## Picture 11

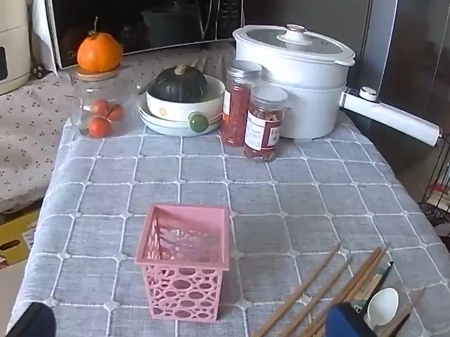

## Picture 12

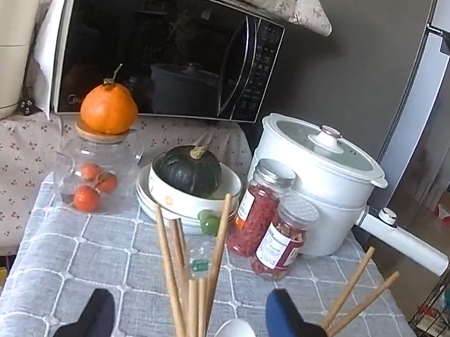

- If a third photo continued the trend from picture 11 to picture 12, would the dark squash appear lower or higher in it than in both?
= lower
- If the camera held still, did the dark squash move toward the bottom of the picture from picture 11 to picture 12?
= yes
